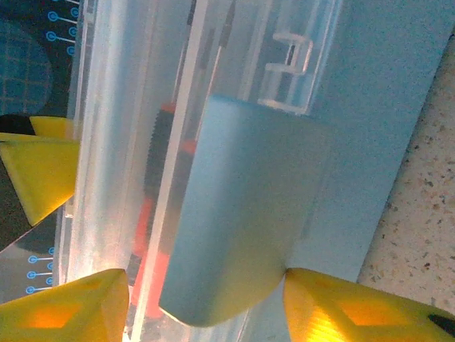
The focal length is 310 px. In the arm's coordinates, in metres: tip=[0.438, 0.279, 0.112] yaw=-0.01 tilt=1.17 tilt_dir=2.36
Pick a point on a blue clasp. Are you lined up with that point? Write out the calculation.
Blue clasp: pixel (239, 229)
Spot straight below the gripper: (390, 268)
Error right in the image ≈ 0.023 m, ignoring height (the point only appears left of the landing spot because of the viewpoint)
Error up in the image ≈ 0.015 m
Image right, in the arm's axes = (cos(yaw), sin(yaw)) = (cos(-0.01), sin(-0.01)) = (1.000, -0.010)
Image up, in the arm's axes = (-sin(yaw), cos(yaw)) = (0.010, 1.000)
Move = error right * image right + error up * image up = 0.023 * (1.000, -0.010) + 0.015 * (0.010, 1.000) = (0.023, 0.015) m
Goal = tip + move = (0.438, 0.279) + (0.023, 0.015) = (0.461, 0.294) m
Length of the move = sqrt(0.023^2 + 0.015^2) = 0.027 m
Lined up (within 0.02 m)? 0.027 >= 0.02, so no
